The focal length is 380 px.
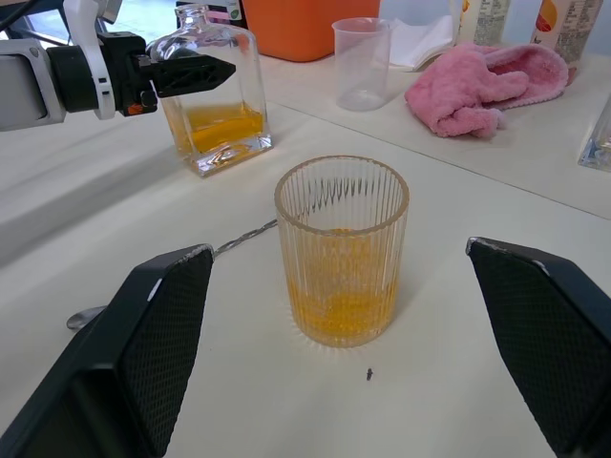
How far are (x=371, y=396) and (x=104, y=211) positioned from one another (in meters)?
0.283

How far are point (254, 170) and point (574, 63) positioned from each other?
1.392 feet

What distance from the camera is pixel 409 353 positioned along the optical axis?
22.1cm

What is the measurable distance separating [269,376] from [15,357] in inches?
6.33

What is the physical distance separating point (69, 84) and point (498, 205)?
0.354m

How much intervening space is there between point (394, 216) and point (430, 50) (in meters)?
0.451

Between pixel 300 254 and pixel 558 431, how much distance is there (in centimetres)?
13.5

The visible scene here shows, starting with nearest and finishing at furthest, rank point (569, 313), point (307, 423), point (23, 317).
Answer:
point (569, 313) → point (307, 423) → point (23, 317)

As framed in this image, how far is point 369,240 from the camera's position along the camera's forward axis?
174 mm

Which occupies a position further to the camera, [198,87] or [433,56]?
[433,56]

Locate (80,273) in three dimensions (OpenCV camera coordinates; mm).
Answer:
(-173, 37, 284)

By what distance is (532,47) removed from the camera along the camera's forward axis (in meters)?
0.456

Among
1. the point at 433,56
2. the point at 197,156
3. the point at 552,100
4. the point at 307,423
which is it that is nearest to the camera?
the point at 307,423

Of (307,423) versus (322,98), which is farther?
(322,98)

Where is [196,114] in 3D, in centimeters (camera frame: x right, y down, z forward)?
(-10.3, -10.1, 34.6)

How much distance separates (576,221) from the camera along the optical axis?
29.5 centimetres

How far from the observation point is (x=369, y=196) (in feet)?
0.713

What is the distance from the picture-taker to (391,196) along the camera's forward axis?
0.658ft

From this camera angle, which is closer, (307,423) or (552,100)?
(307,423)

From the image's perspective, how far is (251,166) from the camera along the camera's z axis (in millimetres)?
389

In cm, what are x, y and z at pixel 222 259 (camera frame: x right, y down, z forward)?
(-6.5, 2.6, 28.8)

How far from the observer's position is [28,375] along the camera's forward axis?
0.221 m

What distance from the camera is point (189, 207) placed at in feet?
1.118
